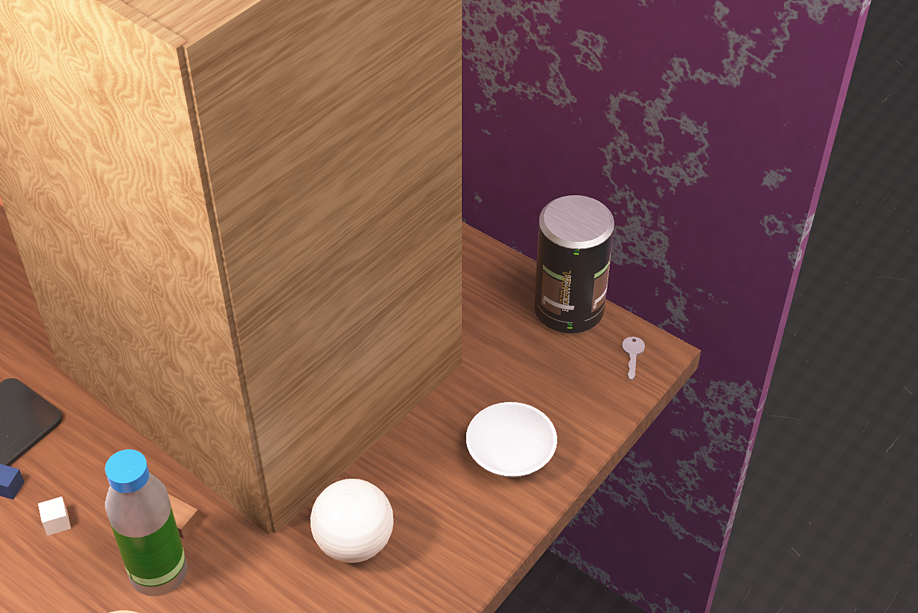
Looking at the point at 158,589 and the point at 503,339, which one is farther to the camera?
the point at 503,339

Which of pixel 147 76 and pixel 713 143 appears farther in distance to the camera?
pixel 713 143

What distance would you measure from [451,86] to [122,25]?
286 mm

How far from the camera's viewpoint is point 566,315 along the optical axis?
4.206 feet

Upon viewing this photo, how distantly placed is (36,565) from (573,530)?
100.2cm

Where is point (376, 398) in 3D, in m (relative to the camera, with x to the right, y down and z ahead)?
(-0.069, 0.077, 1.184)

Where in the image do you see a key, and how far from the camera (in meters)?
(632,352), 1.287 meters

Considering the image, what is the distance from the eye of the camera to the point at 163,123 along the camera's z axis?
85.1cm

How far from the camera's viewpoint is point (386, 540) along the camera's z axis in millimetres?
1123

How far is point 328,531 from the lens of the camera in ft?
3.622

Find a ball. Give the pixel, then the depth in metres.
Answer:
(351, 520), 1.100 metres

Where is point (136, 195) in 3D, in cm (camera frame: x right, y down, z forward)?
(-21.5, -7.4, 94.0)

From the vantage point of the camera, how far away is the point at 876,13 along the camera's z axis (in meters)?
2.939

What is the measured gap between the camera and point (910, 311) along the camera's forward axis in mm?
2392

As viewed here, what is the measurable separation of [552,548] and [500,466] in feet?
2.968

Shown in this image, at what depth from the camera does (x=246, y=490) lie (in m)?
1.136

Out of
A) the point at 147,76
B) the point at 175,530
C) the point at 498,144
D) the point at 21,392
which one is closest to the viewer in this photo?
the point at 147,76

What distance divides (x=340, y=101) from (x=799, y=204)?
58.0 cm

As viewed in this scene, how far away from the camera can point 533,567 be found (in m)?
2.064
